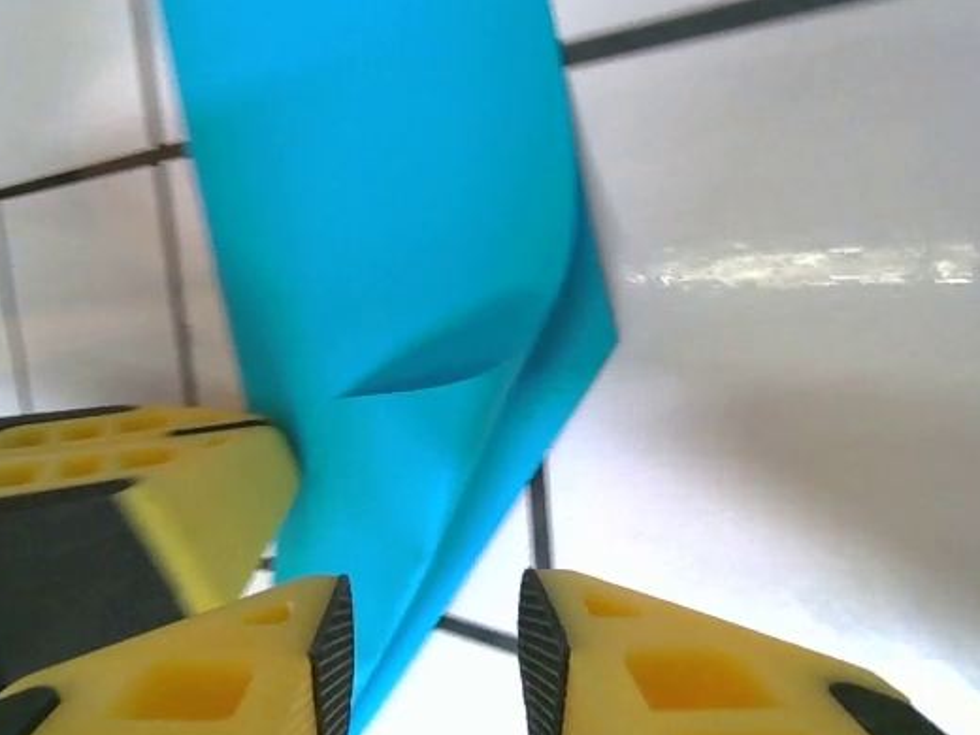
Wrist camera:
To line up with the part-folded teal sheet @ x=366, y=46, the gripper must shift left.
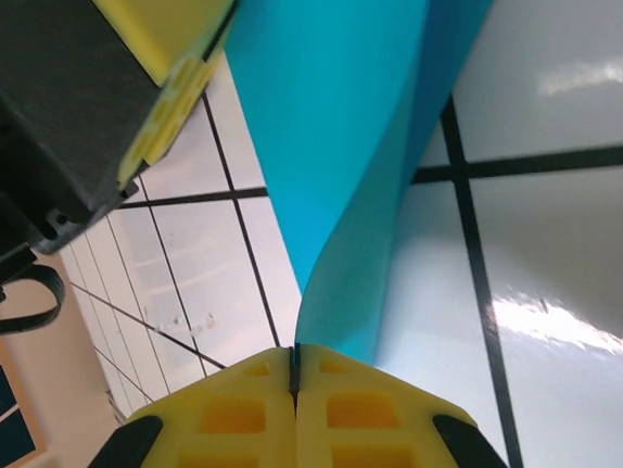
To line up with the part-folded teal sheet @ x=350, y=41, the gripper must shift right.
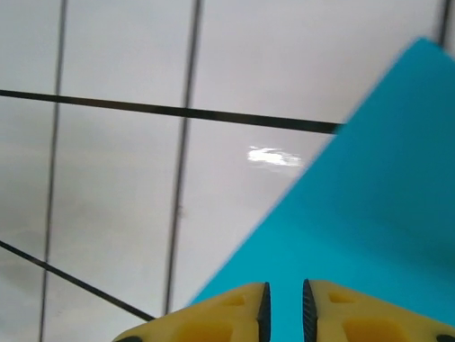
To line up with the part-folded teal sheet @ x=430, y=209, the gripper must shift right.
